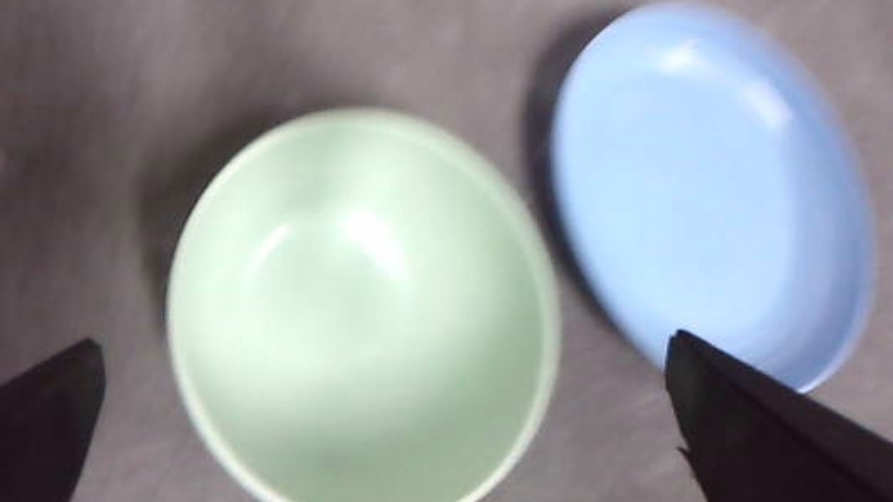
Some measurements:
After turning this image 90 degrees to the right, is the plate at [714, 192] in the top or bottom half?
bottom

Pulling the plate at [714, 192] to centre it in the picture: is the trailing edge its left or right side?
right

